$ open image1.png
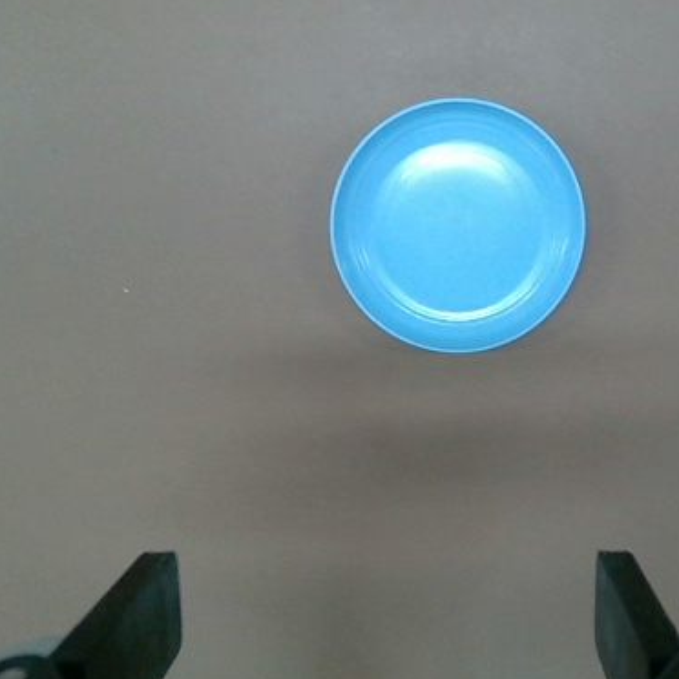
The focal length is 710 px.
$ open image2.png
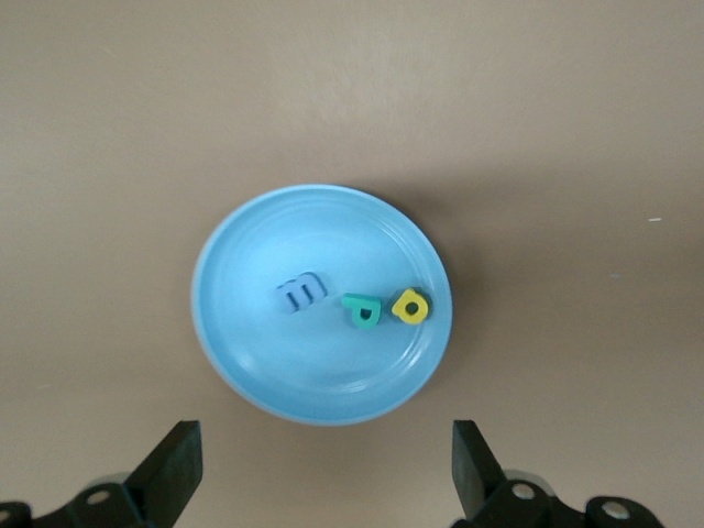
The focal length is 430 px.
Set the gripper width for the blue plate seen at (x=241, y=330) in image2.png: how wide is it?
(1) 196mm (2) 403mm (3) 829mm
1
